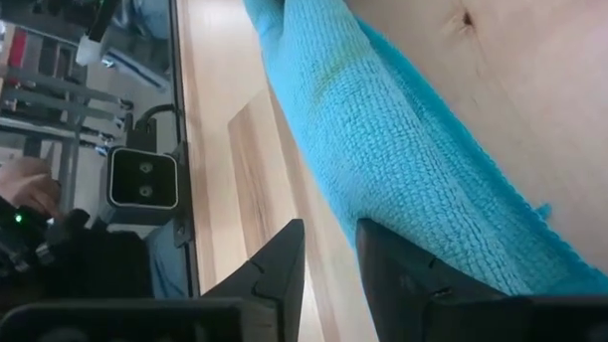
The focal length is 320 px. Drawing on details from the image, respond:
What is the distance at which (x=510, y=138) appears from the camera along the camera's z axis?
0.107 m

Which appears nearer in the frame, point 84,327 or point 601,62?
point 84,327

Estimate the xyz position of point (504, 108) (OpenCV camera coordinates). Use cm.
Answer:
(6.8, -2.1, 11.0)

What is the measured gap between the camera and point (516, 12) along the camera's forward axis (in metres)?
0.112

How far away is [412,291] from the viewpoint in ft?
0.217

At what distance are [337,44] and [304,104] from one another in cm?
2.7

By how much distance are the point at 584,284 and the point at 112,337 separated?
110 millimetres

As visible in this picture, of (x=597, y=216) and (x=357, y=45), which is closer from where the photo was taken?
(x=597, y=216)

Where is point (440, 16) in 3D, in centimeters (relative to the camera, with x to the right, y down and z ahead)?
(5.6, -6.3, 13.2)

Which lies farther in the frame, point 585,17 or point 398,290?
point 585,17

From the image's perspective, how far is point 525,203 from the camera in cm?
9.9

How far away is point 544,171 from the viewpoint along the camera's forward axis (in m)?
0.099

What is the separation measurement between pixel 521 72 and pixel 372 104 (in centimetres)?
5.0

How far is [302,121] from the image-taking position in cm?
13.5

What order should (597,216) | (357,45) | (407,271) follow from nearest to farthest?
(407,271)
(597,216)
(357,45)

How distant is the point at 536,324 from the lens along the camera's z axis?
37 millimetres

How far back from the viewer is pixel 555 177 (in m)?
0.097

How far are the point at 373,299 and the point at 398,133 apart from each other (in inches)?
2.04

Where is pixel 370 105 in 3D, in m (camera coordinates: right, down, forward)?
(0.023, -0.023, 0.112)

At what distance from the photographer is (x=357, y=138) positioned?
0.368 ft

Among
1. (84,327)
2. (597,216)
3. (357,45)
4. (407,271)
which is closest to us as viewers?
(84,327)

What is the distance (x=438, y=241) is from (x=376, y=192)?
0.079 ft

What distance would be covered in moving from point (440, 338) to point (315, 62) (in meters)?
0.107
